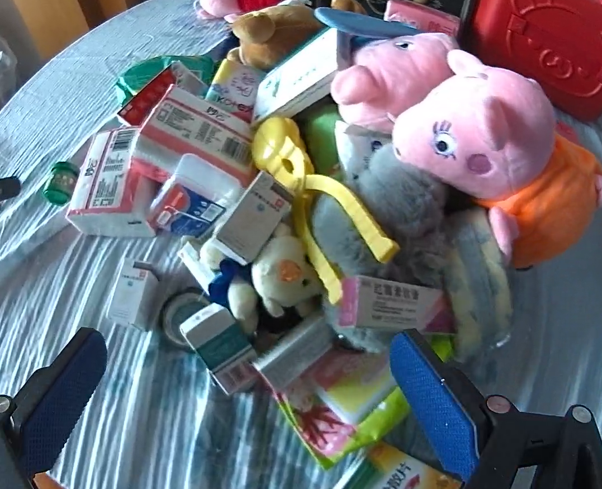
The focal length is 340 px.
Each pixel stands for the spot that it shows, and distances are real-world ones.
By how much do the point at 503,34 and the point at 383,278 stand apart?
18.52 inches

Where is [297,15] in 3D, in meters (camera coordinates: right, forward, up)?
(0.005, 0.345, 0.269)

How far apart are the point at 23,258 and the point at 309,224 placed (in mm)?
359

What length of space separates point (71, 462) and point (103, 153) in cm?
34.1

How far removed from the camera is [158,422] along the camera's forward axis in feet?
0.875

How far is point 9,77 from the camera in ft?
2.793

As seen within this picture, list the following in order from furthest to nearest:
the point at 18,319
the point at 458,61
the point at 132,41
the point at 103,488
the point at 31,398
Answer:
the point at 132,41 > the point at 18,319 > the point at 103,488 > the point at 458,61 > the point at 31,398

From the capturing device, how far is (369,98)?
10.03 inches

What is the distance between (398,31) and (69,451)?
0.523 metres

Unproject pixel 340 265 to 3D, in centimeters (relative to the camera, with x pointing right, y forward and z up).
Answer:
(2.5, 22.0, -1.4)

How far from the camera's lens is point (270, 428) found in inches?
10.67

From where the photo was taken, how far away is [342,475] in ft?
0.828

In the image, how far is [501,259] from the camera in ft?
0.696

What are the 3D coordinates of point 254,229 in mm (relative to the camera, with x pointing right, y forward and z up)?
(-32, 237, 10)

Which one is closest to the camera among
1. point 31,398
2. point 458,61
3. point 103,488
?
point 31,398

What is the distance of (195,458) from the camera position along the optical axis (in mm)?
254

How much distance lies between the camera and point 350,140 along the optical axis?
0.273m

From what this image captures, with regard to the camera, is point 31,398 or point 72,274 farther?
point 72,274

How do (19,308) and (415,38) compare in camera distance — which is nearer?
(415,38)

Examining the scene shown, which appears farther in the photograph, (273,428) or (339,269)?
(273,428)

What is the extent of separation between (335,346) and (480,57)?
0.511m

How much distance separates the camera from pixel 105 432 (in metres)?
0.256
